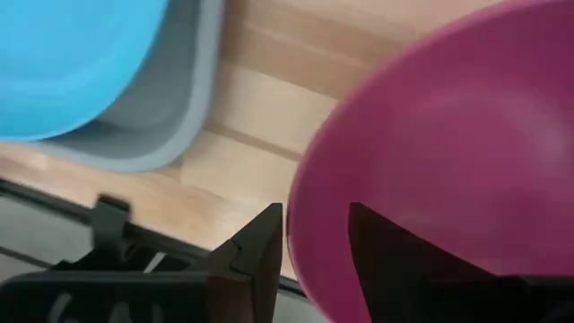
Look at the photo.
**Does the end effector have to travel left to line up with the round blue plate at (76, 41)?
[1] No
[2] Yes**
[2]

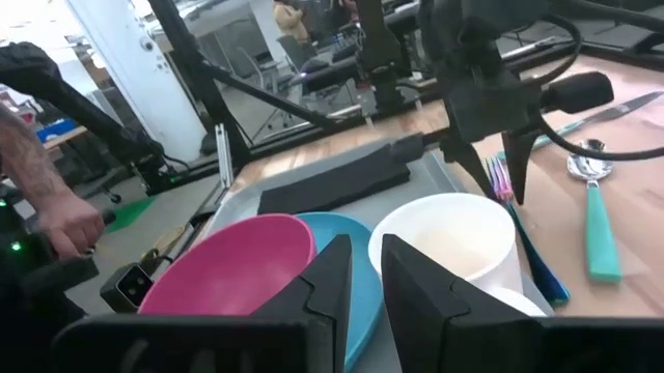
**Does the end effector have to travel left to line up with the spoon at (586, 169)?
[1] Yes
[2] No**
[2]

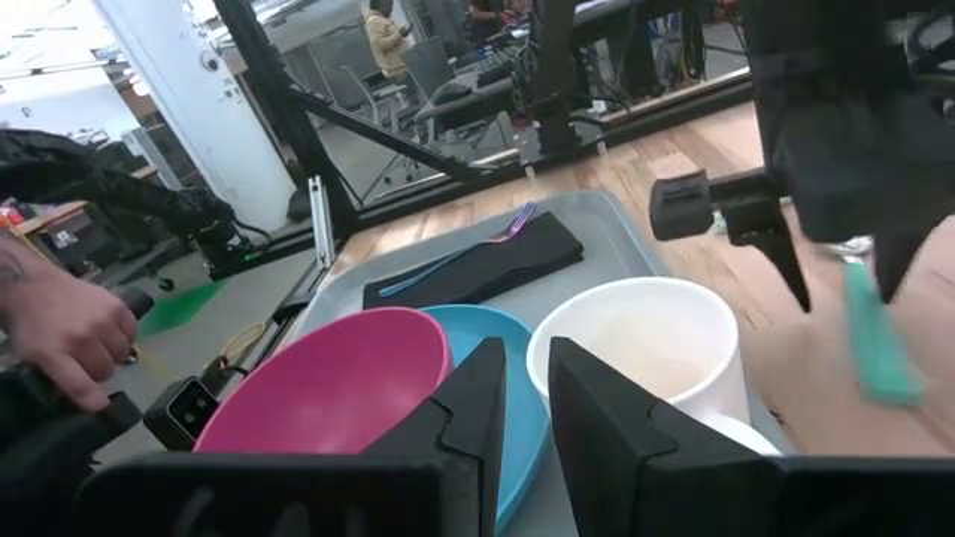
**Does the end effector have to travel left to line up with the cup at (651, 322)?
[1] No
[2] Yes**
[1]

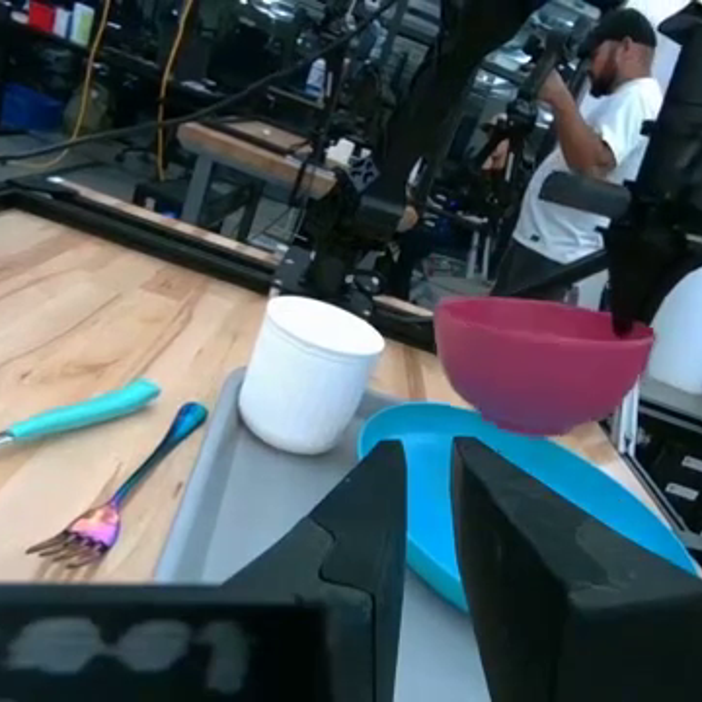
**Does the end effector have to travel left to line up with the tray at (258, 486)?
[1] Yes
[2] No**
[1]

